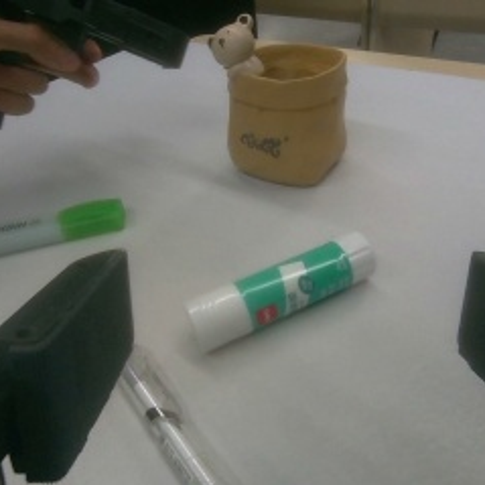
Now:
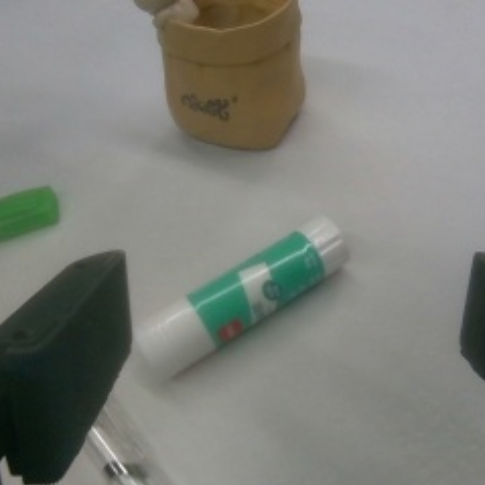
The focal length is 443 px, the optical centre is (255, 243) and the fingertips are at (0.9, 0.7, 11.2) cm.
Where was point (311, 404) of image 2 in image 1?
[332, 384]
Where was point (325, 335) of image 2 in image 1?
[349, 331]
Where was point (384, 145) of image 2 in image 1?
[412, 189]
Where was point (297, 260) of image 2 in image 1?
[330, 265]
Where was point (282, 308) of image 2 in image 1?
[313, 305]
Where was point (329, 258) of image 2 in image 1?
[358, 264]
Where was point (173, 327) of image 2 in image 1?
[221, 306]
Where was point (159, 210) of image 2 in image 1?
[211, 225]
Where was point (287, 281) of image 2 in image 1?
[319, 278]
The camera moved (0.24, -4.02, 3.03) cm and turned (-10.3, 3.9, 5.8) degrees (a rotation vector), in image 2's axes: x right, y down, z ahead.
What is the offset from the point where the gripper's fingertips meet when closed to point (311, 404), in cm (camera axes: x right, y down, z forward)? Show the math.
In image 1: (332, 384)
Lens distortion: small
Corrected for the turn = (332, 384) rotated by (10.3, -3.9, -5.8) degrees = (308, 293)
Parallax in y = 293 - 404 = -111 px
Pixels from centre = 293 - 243 = 50 px
Depth = (focal length × move down - pixels from centre × move ahead) / parallax = (443 × (-4.02) - 50 × 3.03) / (-111) = (-1780.86 - 151.5) / (-111) = -1932.36 / (-111) = 17.4 cm
Right of the camera = (x - centre x) × depth / focal length = (311 - 255) × 17.4 / 443 = 2.2 cm
Down from the camera = (y - centre y) × depth / focal length = (404 - 243) × 17.4 / 443 = 6.3 cm
Offset = (right, down, depth) - fingertips = (2.2, 6.3, 17.4) - (0.9, 0.7, 11.2) = (1.3, 5.6, 6.2) cm
Would closing now pinch that exact spot? no
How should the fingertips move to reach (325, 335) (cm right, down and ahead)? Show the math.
In image 1: (349, 331)
Lens distortion: small
Corrected for the turn = (349, 331) rotated by (10.3, -3.9, -5.8) degrees = (321, 242)
Parallax in y = 242 - 335 = -93 px
Pixels from centre = 242 - 243 = -1 px
Depth = (focal length × move down - pixels from centre × move ahead) / parallax = (443 × (-4.02) - (-1) × 3.03) / (-93) = (-1780.86 - (-3.03)) / (-93) = -1777.83 / (-93) = 19.1 cm
Right of the camera = (x - centre x) × depth / focal length = (325 - 255) × 19.1 / 443 = 3.0 cm
Down from the camera = (y - centre y) × depth / focal length = (335 - 243) × 19.1 / 443 = 4.0 cm
Offset = (right, down, depth) - fingertips = (3.0, 4.0, 19.1) - (0.9, 0.7, 11.2) = (2.1, 3.3, 7.9) cm
Would closing now pinch that exact spot? no
